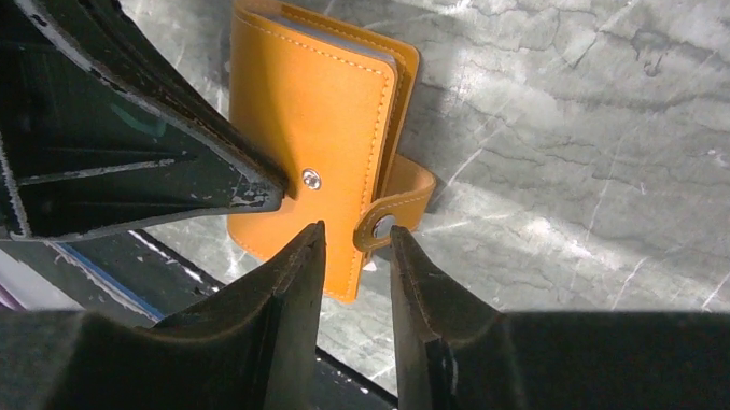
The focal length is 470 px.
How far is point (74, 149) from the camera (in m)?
0.144
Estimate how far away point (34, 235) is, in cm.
14.3
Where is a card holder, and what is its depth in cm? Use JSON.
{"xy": [322, 72], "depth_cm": 15.0}
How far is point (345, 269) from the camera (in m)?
0.182
